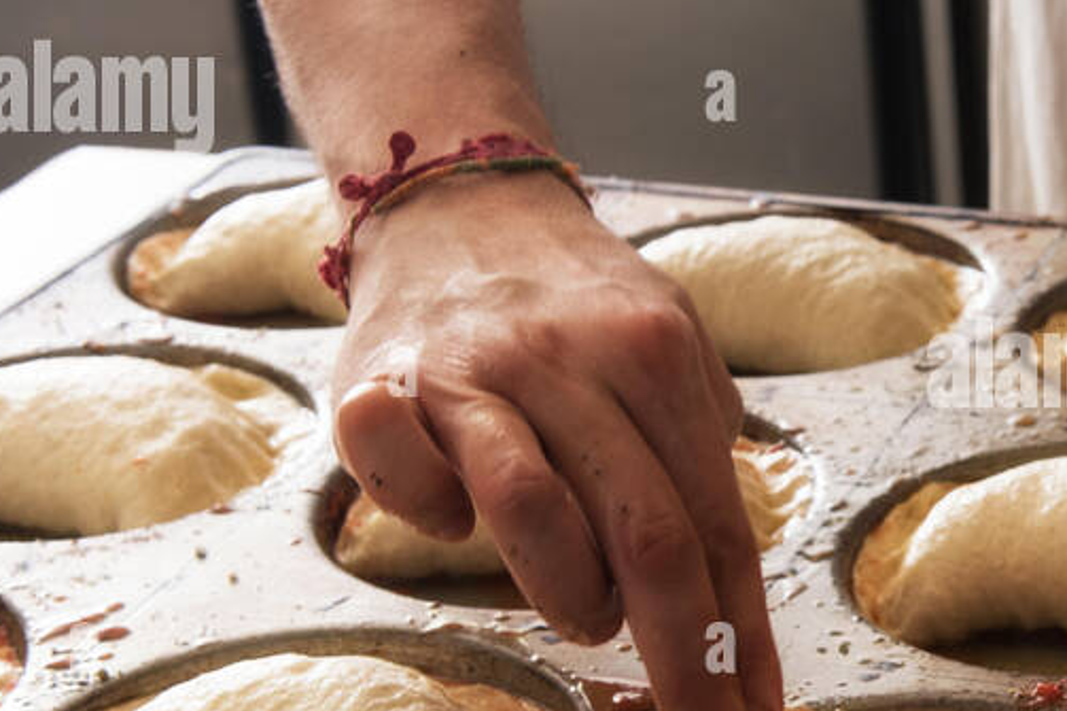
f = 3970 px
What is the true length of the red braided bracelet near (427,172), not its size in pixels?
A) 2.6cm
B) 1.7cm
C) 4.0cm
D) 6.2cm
D) 6.2cm
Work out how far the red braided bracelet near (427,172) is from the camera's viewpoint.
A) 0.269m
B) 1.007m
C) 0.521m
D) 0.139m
B) 1.007m
